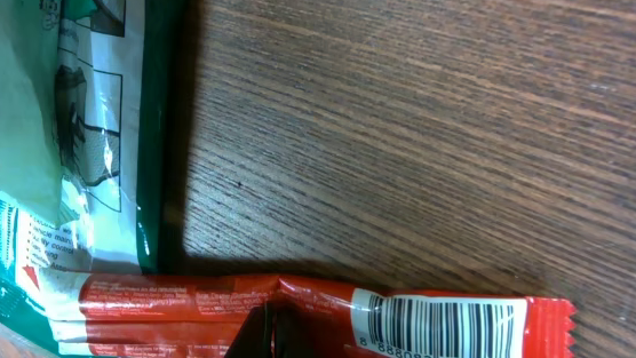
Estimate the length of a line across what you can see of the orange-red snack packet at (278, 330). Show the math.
Actual size ~ 13.6 cm
Edges: (46, 310), (570, 356)
Apparent size = sqrt((570 - 46)**2 + (356 - 310)**2) = 526 px
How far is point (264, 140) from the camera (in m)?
0.10
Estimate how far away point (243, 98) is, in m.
0.10
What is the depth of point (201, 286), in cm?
10.2
